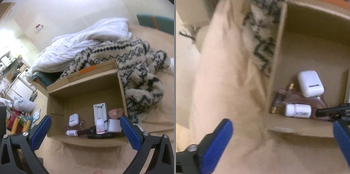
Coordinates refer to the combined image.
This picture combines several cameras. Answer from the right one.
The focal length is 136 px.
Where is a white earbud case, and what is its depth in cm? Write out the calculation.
Location: (310, 83)
Edges: (307, 70), (314, 96)
Apparent size = sqrt((314 - 307)^2 + (96 - 70)^2) = 27 px
True size: about 5.2 cm
Depth = focal length * true size / apparent size = 136 * 5.2 / 27 = 26.2 cm
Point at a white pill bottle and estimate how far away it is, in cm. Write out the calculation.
Location: (298, 110)
Edges: (284, 109), (311, 111)
Apparent size = sqrt((311 - 284)^2 + (111 - 109)^2) = 27 px
True size: about 5.3 cm
Depth = focal length * true size / apparent size = 136 * 5.3 / 27 = 26.7 cm
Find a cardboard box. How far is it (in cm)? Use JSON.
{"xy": [328, 132], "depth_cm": 19.3}
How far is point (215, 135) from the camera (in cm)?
8.2
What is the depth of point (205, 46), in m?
0.305
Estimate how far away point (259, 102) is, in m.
0.264
